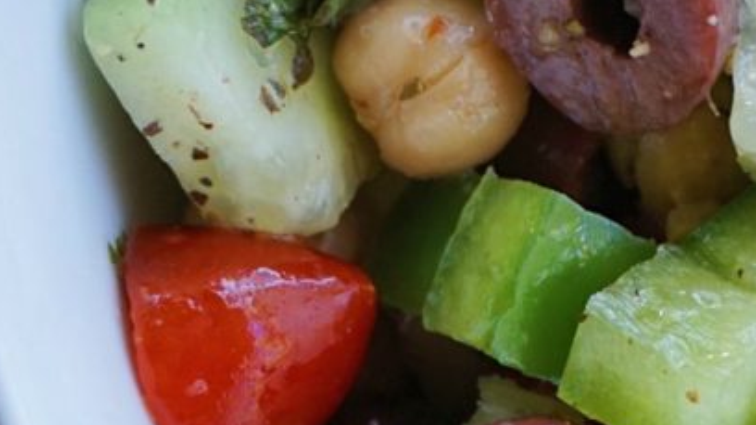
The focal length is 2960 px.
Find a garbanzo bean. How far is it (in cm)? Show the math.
Pixel: (428, 82)
Edges: (371, 6), (490, 156)
Size in the image = sqrt((490 - 371)^2 + (156 - 6)^2) = 191 px
Physical size: about 1.3 cm
Depth = focal length * physical size / size in the image = 2960 * 1.3 / 191 = 20.1 cm
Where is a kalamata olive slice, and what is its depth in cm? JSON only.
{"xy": [614, 4], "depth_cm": 19.6}
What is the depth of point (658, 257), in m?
0.20
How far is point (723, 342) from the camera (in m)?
0.20
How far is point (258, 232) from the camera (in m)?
0.20
